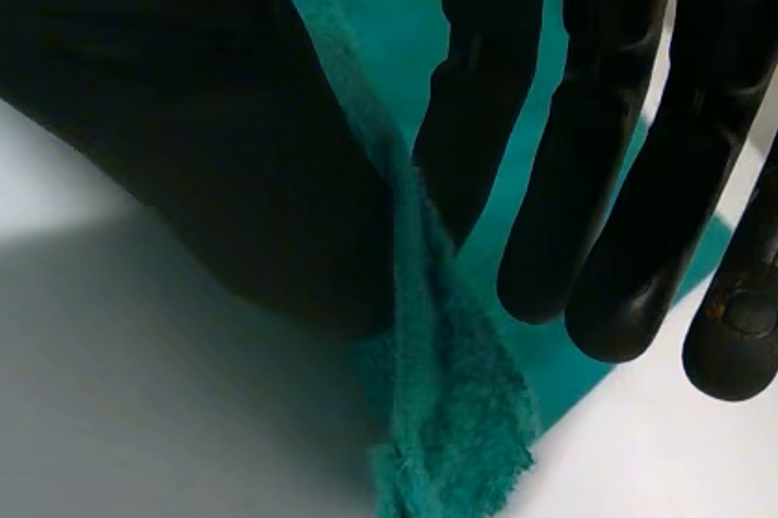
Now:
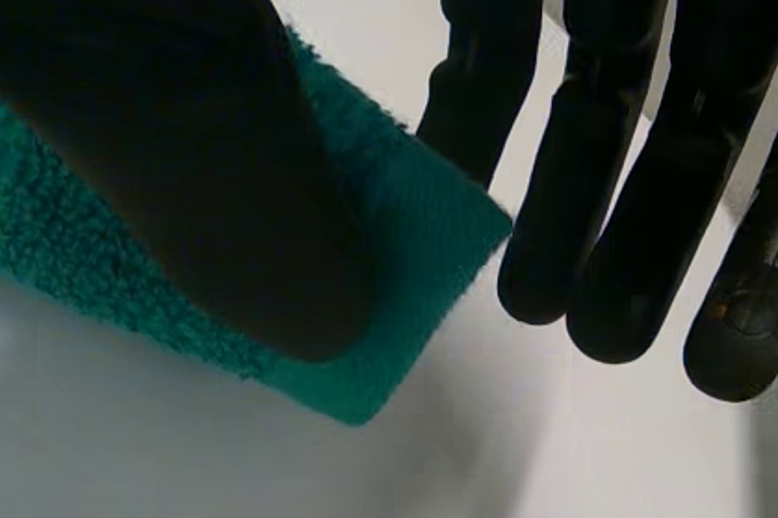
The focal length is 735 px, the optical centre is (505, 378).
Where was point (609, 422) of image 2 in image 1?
out of view
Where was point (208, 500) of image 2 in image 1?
out of view
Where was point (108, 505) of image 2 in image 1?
out of view
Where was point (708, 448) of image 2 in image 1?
out of view
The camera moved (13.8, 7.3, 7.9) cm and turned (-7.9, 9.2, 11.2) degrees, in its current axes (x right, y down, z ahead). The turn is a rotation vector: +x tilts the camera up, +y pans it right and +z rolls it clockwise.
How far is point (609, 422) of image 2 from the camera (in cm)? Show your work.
Match in image 1: out of view, so can't triangulate
Depth by eye: about 28.2 cm
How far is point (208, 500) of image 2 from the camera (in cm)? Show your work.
Match in image 1: out of view, so can't triangulate
Depth by eye: about 15.0 cm
